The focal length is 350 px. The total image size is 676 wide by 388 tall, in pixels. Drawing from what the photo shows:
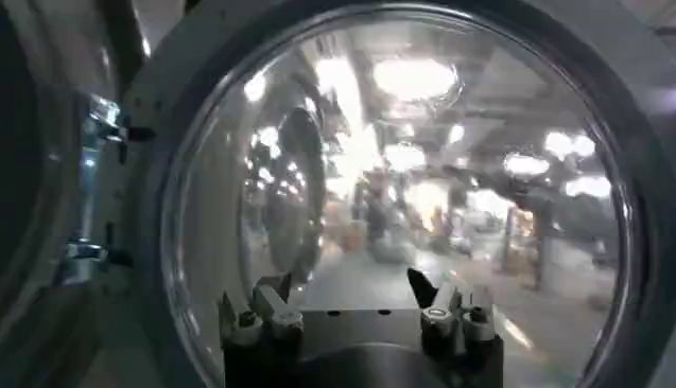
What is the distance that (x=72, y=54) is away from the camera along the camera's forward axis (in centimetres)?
28.3

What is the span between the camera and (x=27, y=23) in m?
0.25

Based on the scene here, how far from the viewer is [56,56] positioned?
271 millimetres

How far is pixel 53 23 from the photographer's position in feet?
0.88

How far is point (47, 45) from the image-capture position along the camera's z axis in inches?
10.39
